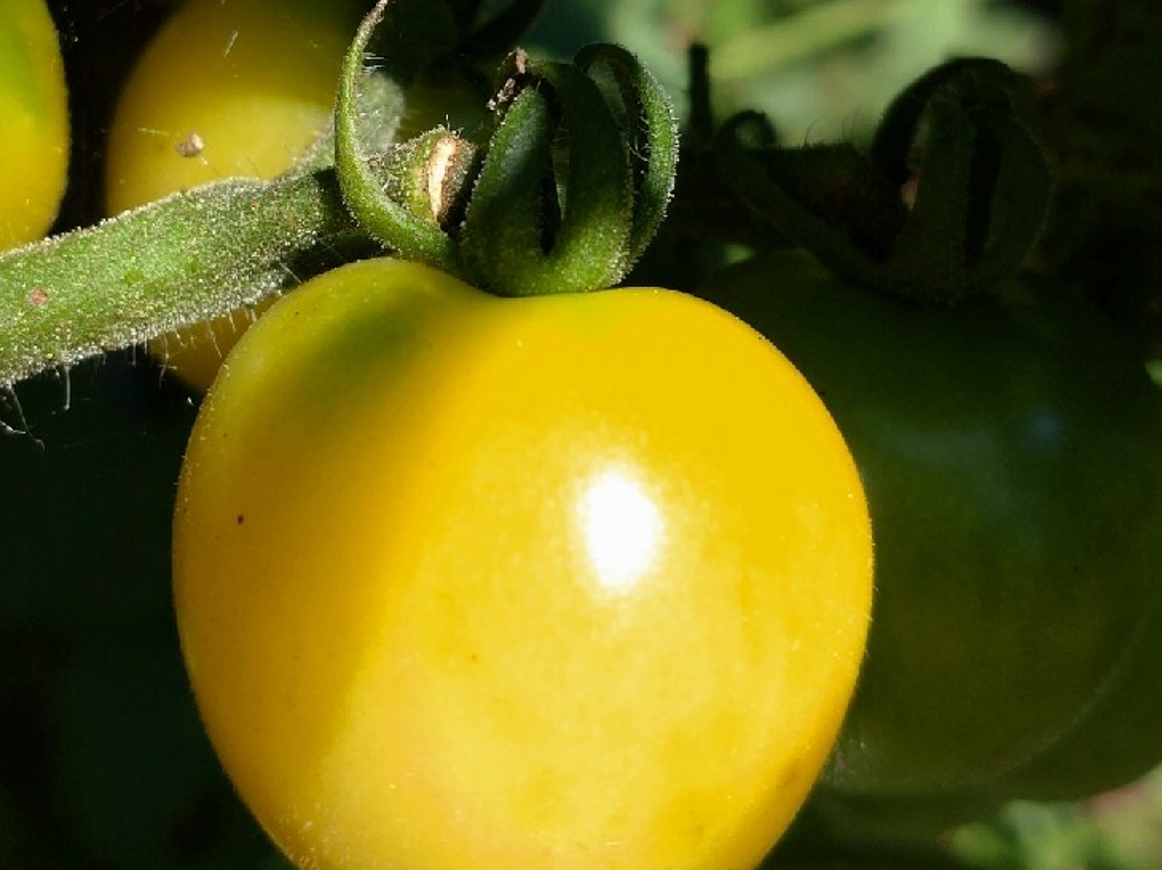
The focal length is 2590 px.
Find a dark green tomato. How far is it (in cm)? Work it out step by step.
Location: (981, 510)
Edge pixels: (939, 309), (1022, 764)
Size in pixels = √((1022 − 939)² + (764 − 309)²) = 463 px
True size ≈ 2.4 cm
Depth = focal length × true size / size in pixels = 2590 × 2.4 / 463 = 13.4 cm
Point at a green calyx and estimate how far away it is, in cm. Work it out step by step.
Location: (522, 172)
Edge pixels: (335, 169), (673, 172)
Size in pixels = √((673 − 335)² + (172 − 169)²) = 338 px
True size ≈ 1.6 cm
Depth = focal length × true size / size in pixels = 2590 × 1.6 / 338 = 12.3 cm
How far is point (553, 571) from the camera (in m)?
0.111
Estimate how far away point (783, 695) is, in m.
0.115
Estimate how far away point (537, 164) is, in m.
0.119
